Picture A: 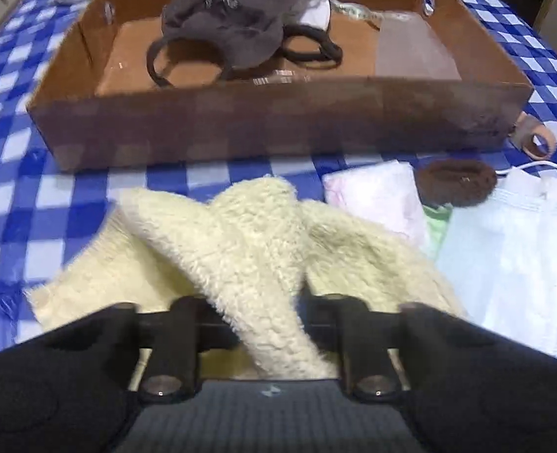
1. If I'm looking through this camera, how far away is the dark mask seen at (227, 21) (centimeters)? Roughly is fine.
about 28 centimeters
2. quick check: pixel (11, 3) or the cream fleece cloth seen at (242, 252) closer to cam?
the cream fleece cloth seen at (242, 252)
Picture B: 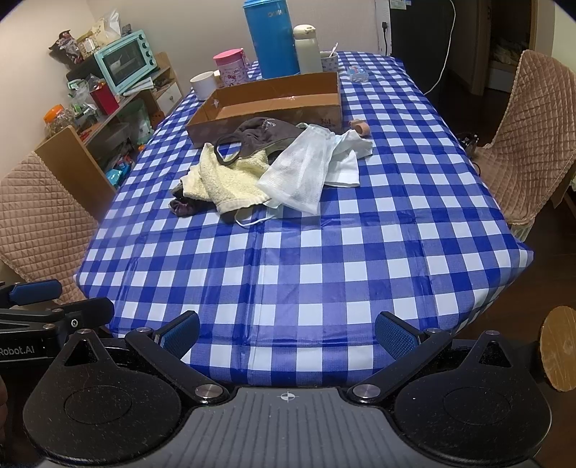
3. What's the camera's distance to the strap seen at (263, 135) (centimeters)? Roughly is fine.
about 44 centimeters
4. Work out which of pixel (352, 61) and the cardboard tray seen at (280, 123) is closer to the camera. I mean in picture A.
the cardboard tray seen at (280, 123)
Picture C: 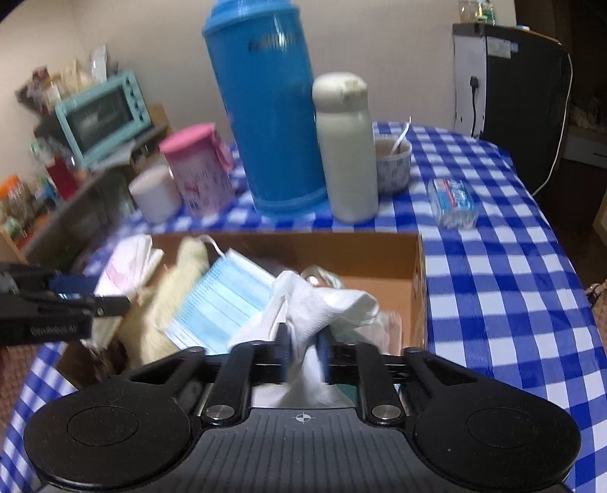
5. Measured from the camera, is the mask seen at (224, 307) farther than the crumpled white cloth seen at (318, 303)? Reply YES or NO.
YES
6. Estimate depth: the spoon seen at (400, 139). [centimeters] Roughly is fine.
about 38 centimeters
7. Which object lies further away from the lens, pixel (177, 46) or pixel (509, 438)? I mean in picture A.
pixel (177, 46)
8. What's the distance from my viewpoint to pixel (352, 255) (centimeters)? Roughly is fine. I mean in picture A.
about 16 centimeters
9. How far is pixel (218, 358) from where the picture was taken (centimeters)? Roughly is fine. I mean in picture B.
about 29 centimeters
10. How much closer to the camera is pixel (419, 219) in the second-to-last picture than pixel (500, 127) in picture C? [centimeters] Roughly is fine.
22 centimeters
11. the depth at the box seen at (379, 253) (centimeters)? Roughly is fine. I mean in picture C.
about 26 centimeters
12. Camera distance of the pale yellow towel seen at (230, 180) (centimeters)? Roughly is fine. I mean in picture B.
about 43 centimeters
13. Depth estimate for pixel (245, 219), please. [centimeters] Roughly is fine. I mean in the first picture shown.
about 13 centimeters
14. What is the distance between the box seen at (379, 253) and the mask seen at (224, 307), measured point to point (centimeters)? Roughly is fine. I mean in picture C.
about 15 centimeters
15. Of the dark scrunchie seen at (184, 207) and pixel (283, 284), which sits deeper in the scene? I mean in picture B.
the dark scrunchie seen at (184, 207)
